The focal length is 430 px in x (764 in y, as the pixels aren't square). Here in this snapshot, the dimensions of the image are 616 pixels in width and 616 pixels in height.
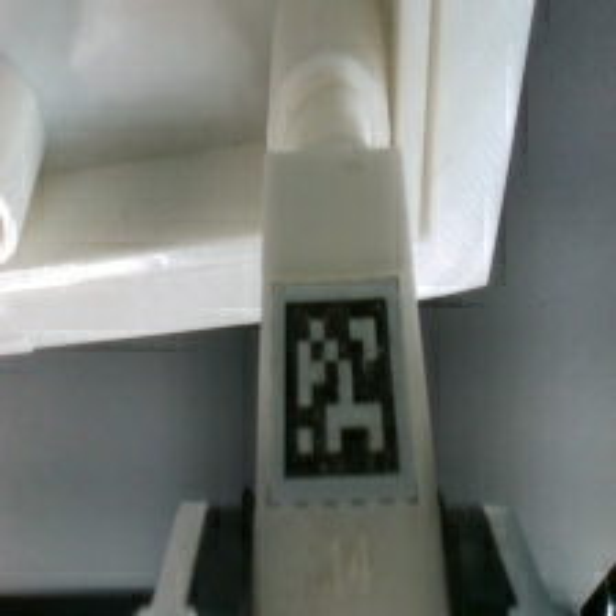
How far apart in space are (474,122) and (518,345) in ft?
0.40

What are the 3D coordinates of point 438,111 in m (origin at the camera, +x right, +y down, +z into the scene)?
(0.033, -0.028, 0.113)

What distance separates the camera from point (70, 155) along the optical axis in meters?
0.16

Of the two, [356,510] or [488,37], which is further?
[488,37]

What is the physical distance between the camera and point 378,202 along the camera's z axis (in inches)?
3.19

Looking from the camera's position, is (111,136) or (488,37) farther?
(111,136)

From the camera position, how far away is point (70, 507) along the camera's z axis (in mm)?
328

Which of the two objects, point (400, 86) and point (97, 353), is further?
point (97, 353)

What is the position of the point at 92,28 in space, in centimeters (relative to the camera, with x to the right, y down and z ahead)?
(-6.8, -4.8, 13.5)

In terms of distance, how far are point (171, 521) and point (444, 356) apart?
0.741 ft

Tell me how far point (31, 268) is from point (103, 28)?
53 mm

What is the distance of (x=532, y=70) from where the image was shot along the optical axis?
0.14m

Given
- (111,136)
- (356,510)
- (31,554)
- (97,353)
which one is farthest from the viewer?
(31,554)

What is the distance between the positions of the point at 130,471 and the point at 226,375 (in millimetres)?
107

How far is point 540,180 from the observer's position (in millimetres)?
162

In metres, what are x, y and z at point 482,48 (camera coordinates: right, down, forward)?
(0.041, -0.034, 0.104)

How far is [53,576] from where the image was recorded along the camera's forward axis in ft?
1.36

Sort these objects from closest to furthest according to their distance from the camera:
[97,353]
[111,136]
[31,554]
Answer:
[111,136] → [97,353] → [31,554]

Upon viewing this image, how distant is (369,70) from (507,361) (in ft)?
0.49

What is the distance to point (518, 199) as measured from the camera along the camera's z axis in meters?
0.17

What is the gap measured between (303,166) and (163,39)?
0.08 m

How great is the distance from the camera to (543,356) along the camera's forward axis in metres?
0.22

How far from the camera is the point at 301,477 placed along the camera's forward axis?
6.9 centimetres
